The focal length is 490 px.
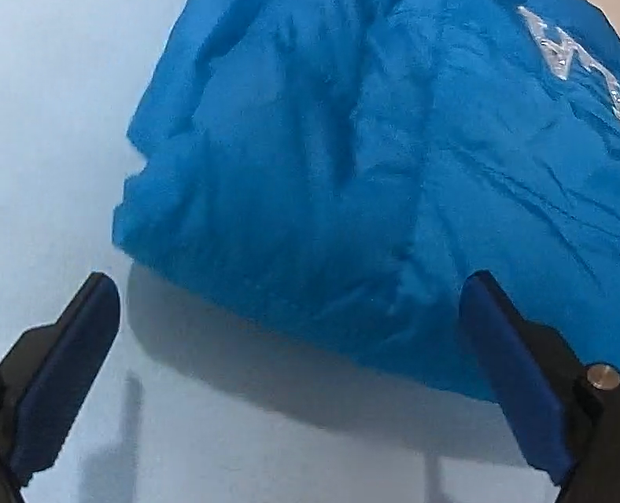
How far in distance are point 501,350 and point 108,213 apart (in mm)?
127

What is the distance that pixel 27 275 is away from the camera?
13.6cm

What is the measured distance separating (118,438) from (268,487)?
0.045 metres

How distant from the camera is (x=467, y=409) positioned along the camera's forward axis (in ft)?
0.530

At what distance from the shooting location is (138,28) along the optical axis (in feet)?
0.619

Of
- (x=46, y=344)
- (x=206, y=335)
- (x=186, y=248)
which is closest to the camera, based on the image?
(x=46, y=344)

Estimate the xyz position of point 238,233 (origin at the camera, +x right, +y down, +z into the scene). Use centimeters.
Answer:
(-1.7, -0.4, 11.7)

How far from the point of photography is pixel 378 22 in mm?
164

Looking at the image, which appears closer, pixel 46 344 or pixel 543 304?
pixel 46 344

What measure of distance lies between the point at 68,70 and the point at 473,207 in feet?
0.532

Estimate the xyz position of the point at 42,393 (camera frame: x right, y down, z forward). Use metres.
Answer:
(-0.044, 0.026, 0.071)

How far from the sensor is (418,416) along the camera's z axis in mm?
155

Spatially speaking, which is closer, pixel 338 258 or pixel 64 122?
pixel 338 258

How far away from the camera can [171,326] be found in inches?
5.66

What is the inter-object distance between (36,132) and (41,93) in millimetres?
19

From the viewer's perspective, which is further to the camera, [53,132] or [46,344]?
[53,132]

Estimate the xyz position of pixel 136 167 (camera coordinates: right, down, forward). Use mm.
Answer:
(-63, -29, 164)

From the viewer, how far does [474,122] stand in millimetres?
153

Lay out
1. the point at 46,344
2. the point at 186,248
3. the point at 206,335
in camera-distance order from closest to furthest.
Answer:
the point at 46,344 < the point at 186,248 < the point at 206,335

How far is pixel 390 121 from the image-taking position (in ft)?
0.472

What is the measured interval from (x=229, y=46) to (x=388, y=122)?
57 mm

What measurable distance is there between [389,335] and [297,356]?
0.037 metres

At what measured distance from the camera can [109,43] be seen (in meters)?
0.181
